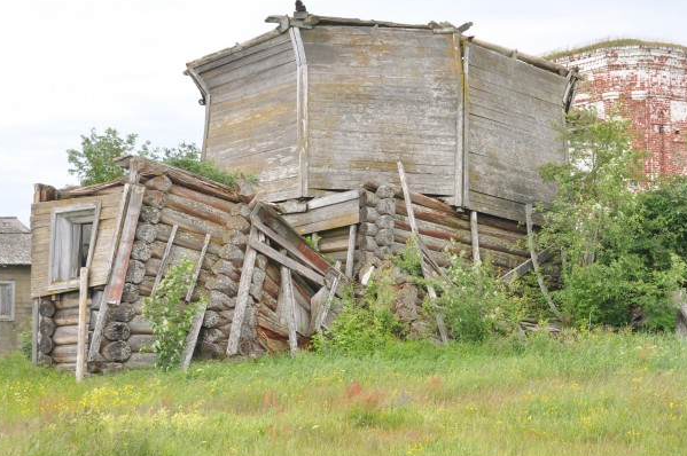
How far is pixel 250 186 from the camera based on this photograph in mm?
18486

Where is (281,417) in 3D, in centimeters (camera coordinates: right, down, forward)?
(-66, 204, 969)

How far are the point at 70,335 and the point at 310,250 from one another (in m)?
4.57

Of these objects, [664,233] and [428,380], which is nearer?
[428,380]

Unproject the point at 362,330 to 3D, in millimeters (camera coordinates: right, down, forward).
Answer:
(350, 1844, 16187)

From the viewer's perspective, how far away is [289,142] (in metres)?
19.5

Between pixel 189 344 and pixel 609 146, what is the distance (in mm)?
10557

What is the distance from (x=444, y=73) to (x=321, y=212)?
163 inches

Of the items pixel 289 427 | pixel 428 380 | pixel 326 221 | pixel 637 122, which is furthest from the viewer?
pixel 637 122

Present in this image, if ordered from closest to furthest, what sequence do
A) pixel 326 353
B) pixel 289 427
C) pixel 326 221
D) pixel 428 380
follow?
1. pixel 289 427
2. pixel 428 380
3. pixel 326 353
4. pixel 326 221

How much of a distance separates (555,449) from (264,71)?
14.0 metres

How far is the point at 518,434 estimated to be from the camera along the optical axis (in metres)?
8.87

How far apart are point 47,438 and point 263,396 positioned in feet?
13.2

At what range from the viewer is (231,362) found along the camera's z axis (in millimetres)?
15430

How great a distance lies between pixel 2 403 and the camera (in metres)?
11.5

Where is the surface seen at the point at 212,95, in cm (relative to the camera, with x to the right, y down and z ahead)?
(-311, -316, 2195)

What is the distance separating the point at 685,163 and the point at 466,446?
2194 cm

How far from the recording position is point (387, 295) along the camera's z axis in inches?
649

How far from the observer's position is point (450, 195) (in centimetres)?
1936

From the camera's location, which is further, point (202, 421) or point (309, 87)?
point (309, 87)

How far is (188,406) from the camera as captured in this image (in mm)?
10779

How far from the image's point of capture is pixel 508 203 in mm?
20484

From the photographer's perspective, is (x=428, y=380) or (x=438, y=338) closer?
(x=428, y=380)
